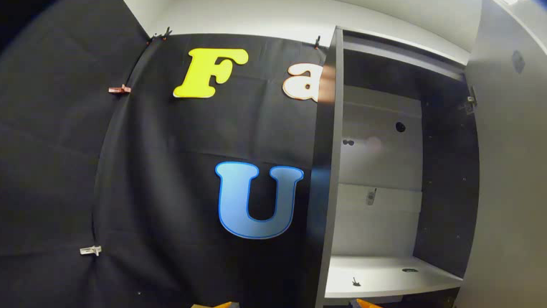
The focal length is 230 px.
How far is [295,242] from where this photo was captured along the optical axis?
0.728 m

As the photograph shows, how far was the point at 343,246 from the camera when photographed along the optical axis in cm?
56.8

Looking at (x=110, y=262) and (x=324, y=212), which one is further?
(x=110, y=262)

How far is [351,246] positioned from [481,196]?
1.273ft

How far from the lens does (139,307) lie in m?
0.608

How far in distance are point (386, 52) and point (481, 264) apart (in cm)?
56.9

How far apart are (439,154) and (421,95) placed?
23.7 cm

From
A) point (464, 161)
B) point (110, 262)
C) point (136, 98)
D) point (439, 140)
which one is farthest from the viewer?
point (136, 98)

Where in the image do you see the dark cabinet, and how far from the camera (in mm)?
(330, 222), 335 mm

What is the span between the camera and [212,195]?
752 millimetres

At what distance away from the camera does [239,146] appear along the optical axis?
80.2cm

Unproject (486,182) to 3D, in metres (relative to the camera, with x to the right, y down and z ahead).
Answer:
(0.432, 0.039, 0.316)

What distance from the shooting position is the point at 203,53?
88.9 centimetres

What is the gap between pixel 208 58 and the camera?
88.5 centimetres

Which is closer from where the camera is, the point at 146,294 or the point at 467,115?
the point at 467,115

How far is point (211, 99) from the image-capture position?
0.838 meters

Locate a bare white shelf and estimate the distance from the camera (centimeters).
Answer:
(388, 276), 38.0 centimeters

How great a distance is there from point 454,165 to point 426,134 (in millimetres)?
194

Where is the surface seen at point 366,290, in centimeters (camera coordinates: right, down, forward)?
(16.5, 26.9, 31.4)
